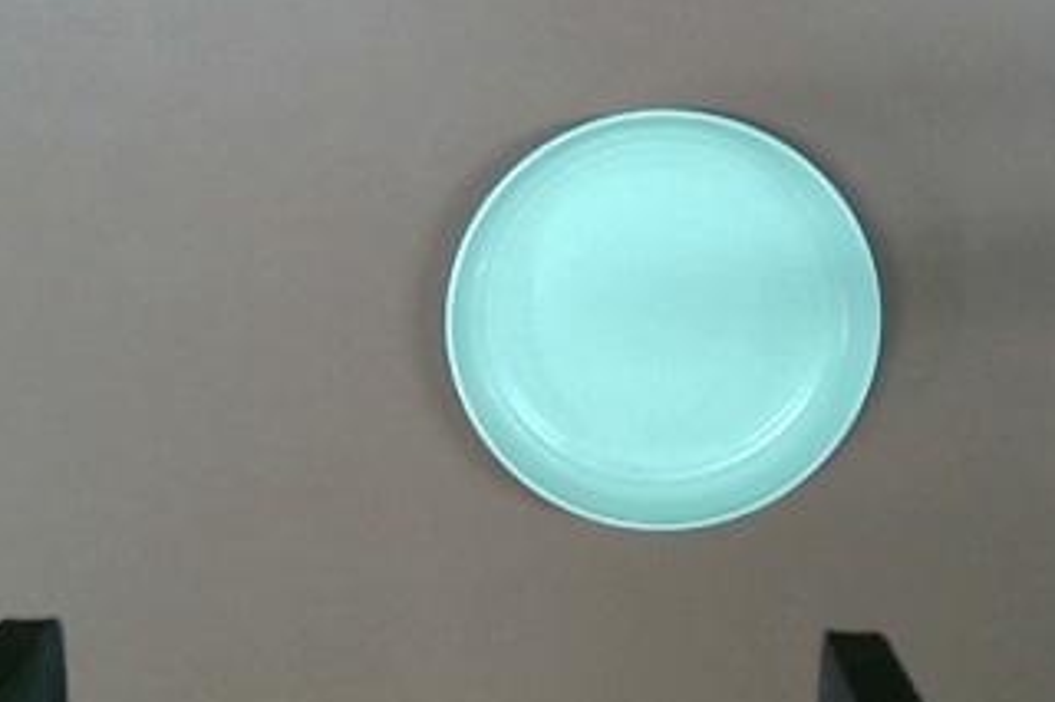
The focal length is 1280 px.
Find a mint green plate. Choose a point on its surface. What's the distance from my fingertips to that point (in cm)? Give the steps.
Where the fingertips would meet: at (448, 695), depth ≈ 16.4 cm
Mint green plate: at (667, 304), depth ≈ 60.9 cm
Ahead = object depth - fingertip depth = 60.9 - 16.4 = 44.5 cm
Right of the fingertips ≈ 7.7 cm
Down from the fingertips ≈ -1.8 cm
Straight-line distance = sqrt(ahead^2 + right^2 + down^2) = sqrt(44.5^2 + 7.7^2 + (-1.8)^2) = 45.2 cm
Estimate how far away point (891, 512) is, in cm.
62.9
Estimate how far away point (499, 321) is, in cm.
60.4
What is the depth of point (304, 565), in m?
0.641
